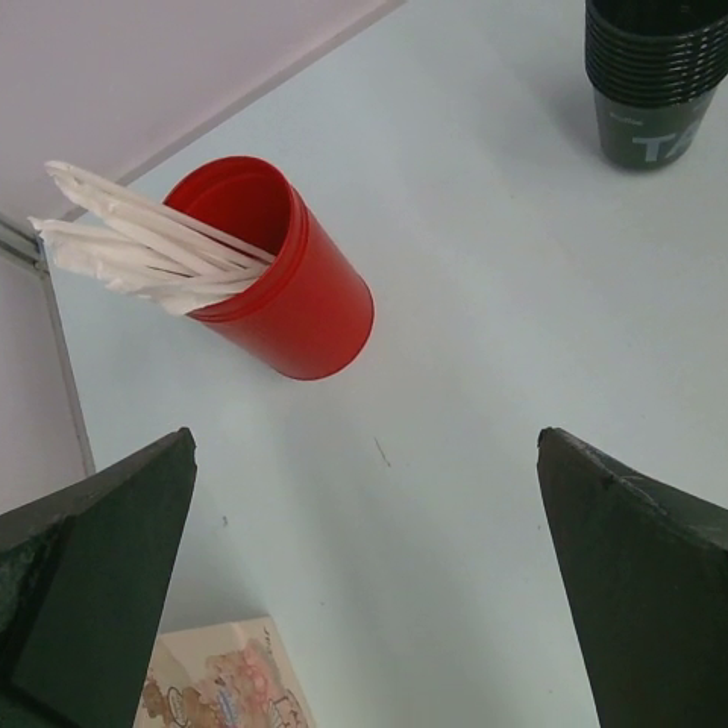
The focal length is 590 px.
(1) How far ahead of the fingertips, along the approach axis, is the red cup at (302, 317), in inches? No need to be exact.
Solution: Roughly 8 inches.
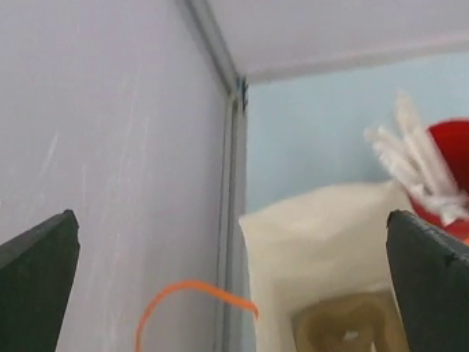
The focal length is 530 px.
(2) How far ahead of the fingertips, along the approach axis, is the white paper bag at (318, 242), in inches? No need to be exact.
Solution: Roughly 5 inches.
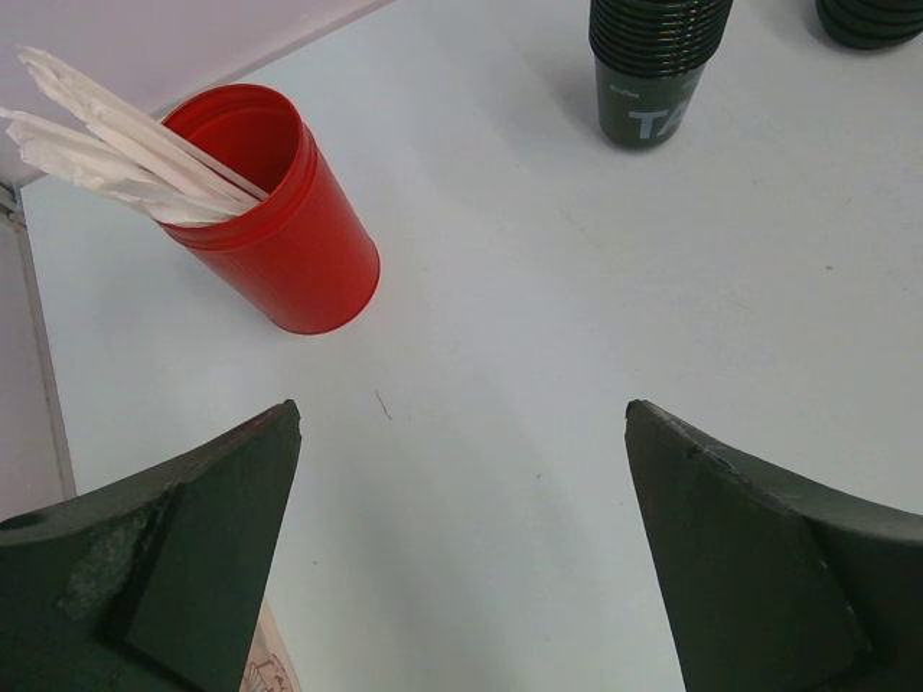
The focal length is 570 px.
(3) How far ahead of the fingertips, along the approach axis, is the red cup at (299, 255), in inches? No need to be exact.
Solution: Roughly 8 inches.
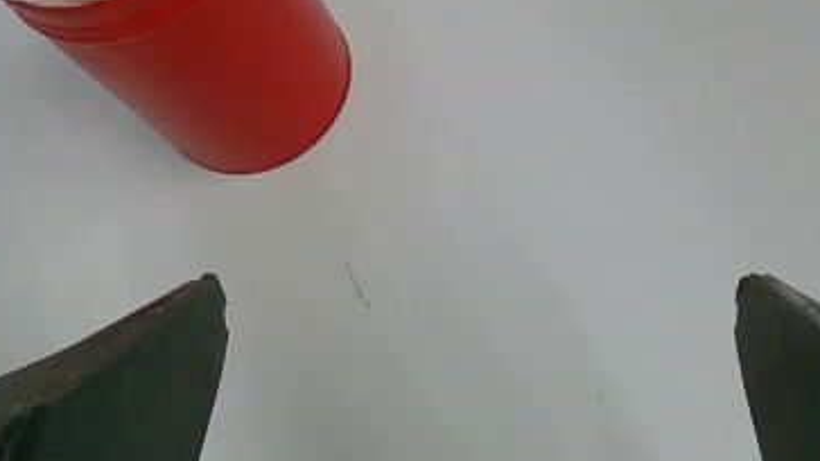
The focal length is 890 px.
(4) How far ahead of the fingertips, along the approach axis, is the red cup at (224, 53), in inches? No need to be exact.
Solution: Roughly 8 inches.
